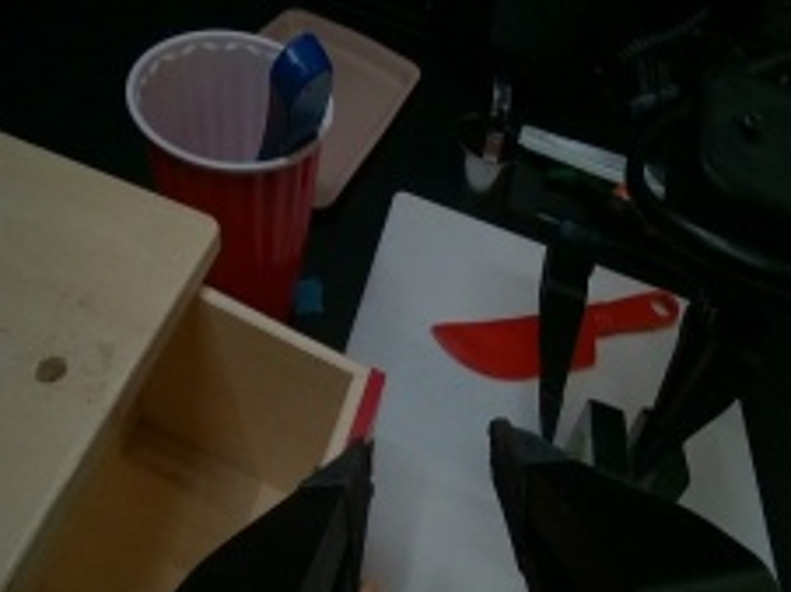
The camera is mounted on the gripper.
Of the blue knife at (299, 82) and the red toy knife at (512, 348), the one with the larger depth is the red toy knife.
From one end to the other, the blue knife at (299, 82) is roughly 1.9 in.
